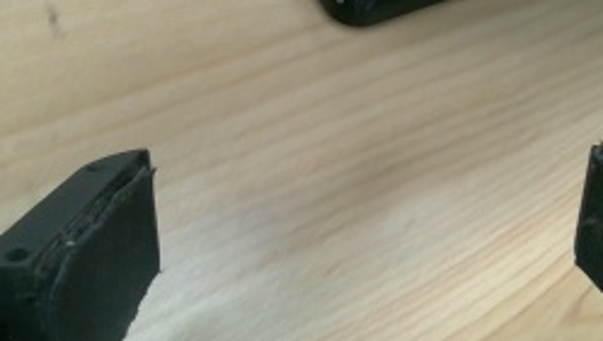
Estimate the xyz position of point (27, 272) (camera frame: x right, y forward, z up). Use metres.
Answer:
(-0.032, 0.062, -0.012)

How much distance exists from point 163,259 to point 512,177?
11.9cm

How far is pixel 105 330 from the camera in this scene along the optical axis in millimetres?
79

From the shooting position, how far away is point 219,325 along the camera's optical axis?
0.497ft

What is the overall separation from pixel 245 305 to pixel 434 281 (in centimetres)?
5.8

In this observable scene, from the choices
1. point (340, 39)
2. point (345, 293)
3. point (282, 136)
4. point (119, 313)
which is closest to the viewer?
point (119, 313)

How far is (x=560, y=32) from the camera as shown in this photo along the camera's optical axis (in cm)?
21.3

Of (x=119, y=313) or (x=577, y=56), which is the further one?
(x=577, y=56)

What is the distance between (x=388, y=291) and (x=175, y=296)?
2.47 inches

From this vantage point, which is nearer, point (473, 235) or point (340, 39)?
point (473, 235)

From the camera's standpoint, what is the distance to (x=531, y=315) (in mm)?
161

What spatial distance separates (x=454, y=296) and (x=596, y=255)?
73 mm

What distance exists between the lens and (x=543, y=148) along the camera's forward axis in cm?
18.8

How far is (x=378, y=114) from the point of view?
0.611 feet

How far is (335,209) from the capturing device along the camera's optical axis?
0.17m

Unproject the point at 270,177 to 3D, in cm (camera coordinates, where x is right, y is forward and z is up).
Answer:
(-1.0, 17.2, -0.2)

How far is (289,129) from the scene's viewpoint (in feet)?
0.59

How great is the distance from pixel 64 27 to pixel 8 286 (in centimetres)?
15.1

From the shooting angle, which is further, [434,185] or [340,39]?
[340,39]

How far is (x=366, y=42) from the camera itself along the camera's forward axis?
0.656 feet

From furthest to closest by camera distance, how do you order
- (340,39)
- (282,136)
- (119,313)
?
(340,39) > (282,136) > (119,313)

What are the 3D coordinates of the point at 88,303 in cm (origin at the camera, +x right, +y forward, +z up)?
(-2.9, 7.4, -1.8)

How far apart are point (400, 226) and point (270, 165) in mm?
47
